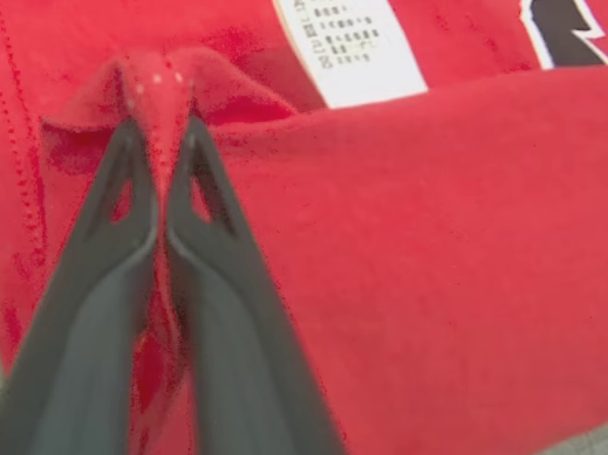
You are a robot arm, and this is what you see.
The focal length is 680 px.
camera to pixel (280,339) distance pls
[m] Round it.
0.07 m
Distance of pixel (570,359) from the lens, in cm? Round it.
17 cm
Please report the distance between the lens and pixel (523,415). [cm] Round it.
16 cm
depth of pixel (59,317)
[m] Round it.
0.07 m
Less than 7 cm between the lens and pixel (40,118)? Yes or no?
no
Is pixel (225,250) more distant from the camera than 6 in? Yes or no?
no
